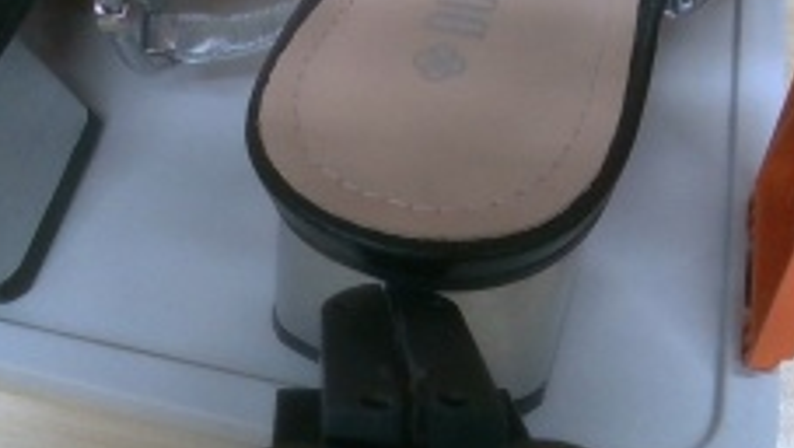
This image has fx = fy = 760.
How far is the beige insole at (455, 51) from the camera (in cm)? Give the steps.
Actual span ≈ 4.0 cm
Endpoints: (316, 8), (620, 102)
Span in the image = √((620 − 316)² + (102 − 8)²) = 318 px
Distance = focal length × actual span / span in the image = 760 × 4.0 / 318 = 9.6 cm
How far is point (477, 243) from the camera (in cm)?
9.0
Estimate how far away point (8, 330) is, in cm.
15.2
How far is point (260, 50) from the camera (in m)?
0.180
